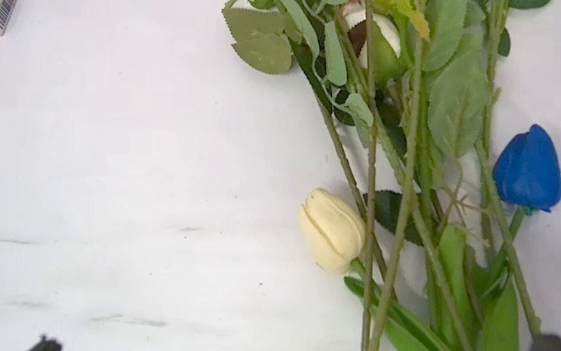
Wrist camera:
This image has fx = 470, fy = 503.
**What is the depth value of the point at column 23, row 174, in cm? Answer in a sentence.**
The point at column 23, row 174 is at a depth of 33.4 centimeters.

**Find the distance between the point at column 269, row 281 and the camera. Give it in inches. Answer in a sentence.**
Looking through the camera, the point at column 269, row 281 is about 11.2 inches away.

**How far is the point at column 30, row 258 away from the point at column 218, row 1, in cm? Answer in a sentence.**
distance from the point at column 30, row 258 to the point at column 218, row 1 is roughly 21.8 centimeters

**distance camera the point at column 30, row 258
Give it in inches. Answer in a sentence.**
The point at column 30, row 258 lies at roughly 12.3 inches from the camera.

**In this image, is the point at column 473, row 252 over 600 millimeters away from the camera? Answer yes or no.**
no

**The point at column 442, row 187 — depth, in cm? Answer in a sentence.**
From the lens, the point at column 442, row 187 is about 26.4 centimeters away.

